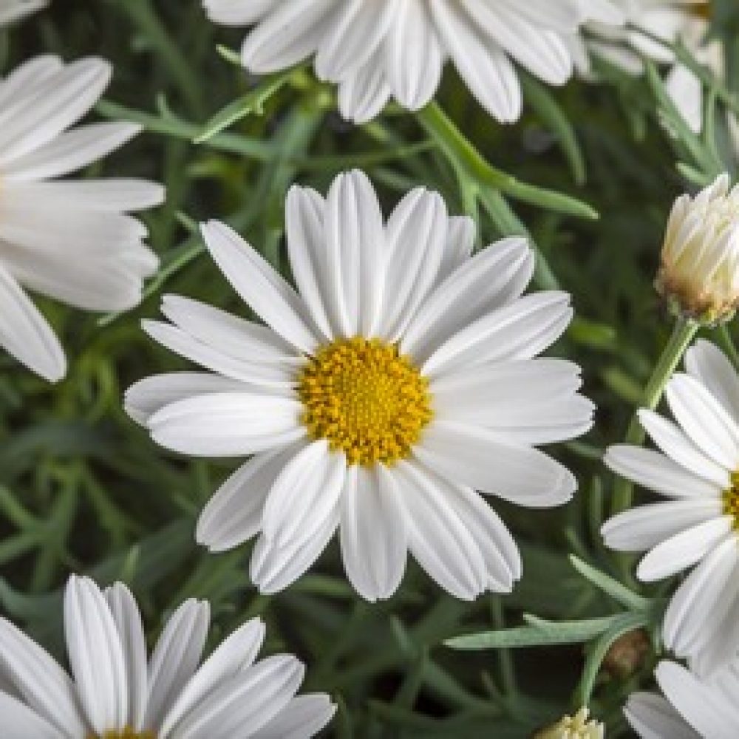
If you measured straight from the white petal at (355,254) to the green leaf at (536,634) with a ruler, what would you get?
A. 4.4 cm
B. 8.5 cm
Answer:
A. 4.4 cm
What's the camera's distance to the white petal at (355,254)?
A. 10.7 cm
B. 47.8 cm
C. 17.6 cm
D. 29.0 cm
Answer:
D. 29.0 cm
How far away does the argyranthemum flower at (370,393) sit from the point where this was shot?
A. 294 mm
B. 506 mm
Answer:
A. 294 mm
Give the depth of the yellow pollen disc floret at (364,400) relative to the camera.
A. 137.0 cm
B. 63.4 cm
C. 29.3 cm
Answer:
C. 29.3 cm
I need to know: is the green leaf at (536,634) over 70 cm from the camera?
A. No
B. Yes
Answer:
A. No
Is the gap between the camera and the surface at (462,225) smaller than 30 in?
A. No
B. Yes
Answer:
B. Yes
